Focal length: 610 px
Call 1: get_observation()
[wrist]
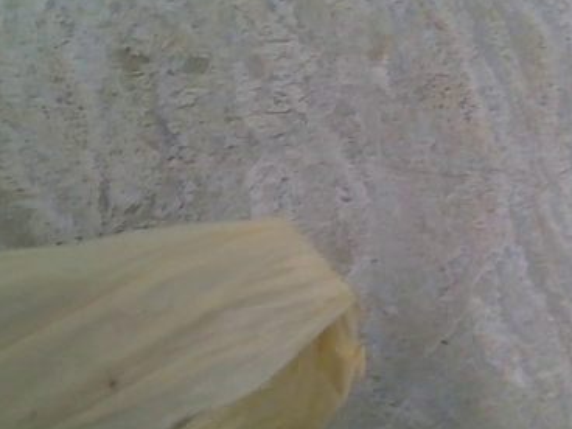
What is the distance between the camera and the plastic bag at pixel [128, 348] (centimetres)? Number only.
10
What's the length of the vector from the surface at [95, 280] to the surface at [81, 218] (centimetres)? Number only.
2
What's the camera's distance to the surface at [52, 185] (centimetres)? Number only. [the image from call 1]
12
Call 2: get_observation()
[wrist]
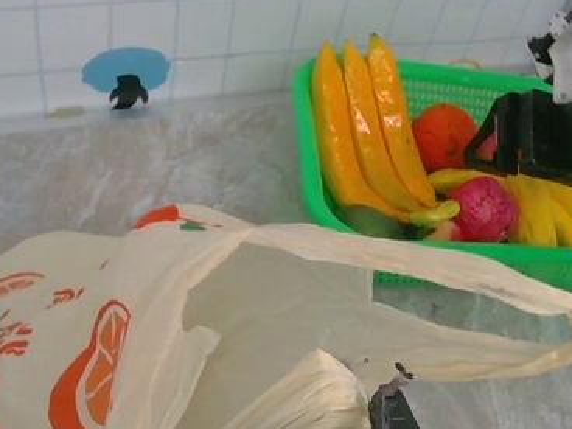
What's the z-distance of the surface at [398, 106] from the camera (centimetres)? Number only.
62
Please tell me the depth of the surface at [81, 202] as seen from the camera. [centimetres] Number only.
58
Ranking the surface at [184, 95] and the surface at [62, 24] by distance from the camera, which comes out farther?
surface at [184, 95]
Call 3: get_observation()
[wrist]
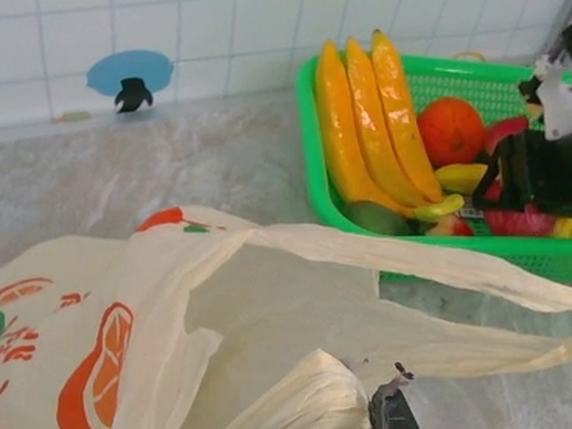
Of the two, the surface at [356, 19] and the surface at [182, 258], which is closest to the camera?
surface at [182, 258]
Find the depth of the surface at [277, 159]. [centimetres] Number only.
65
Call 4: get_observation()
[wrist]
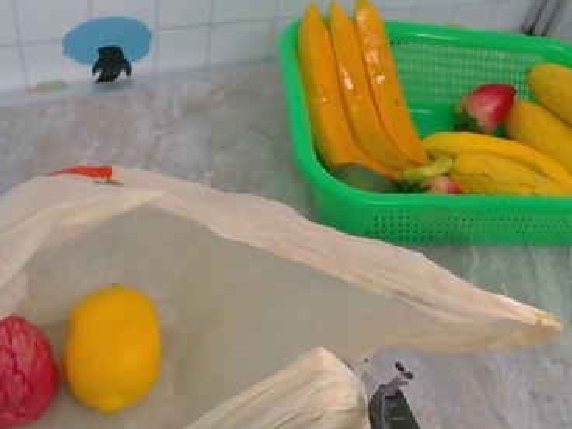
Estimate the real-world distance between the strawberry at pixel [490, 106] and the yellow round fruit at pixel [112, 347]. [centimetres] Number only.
45
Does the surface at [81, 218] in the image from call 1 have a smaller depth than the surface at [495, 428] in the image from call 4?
yes
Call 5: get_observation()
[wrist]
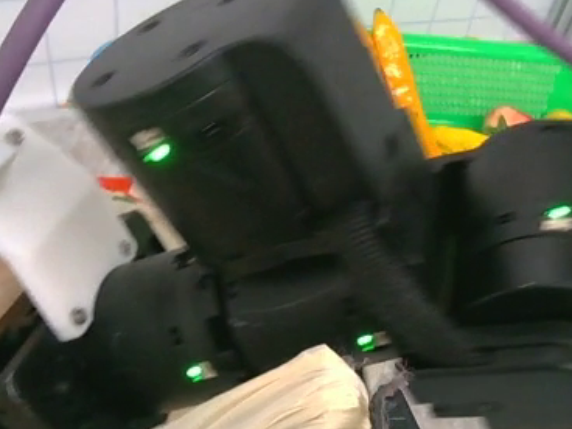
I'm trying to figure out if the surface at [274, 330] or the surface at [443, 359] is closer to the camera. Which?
surface at [443, 359]
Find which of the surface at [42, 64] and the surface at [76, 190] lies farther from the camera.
surface at [42, 64]
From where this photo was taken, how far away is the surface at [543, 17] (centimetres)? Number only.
90
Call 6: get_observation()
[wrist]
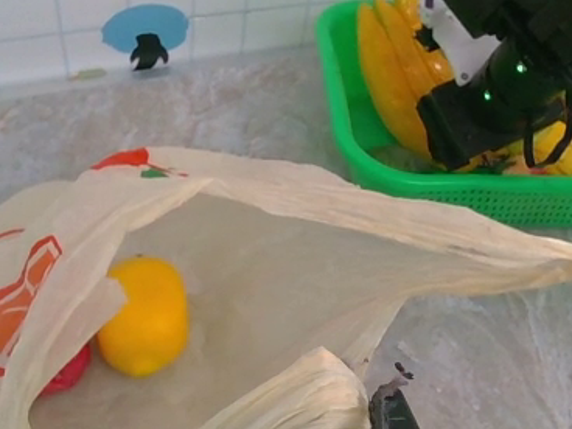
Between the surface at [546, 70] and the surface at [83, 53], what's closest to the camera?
surface at [546, 70]
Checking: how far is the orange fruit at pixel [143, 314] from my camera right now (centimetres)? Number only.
41
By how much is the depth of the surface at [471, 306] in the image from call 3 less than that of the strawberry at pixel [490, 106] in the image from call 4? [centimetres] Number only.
8
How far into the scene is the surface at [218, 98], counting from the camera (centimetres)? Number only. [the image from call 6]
65
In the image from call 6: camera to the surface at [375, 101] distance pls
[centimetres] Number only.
56
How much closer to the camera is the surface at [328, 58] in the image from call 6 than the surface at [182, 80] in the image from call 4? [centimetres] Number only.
14
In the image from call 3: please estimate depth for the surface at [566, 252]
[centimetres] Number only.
50
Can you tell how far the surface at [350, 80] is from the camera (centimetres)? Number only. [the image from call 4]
60
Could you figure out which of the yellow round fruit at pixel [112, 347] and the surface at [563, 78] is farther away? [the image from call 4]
surface at [563, 78]
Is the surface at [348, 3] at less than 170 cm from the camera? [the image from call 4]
yes
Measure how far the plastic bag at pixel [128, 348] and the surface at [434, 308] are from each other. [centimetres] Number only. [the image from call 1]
6
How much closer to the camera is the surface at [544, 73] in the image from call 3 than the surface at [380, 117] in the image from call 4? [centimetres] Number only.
9
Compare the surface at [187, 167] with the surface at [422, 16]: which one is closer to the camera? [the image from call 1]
surface at [187, 167]
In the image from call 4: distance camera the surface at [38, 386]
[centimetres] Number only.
39
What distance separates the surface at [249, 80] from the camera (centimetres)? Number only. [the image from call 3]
74
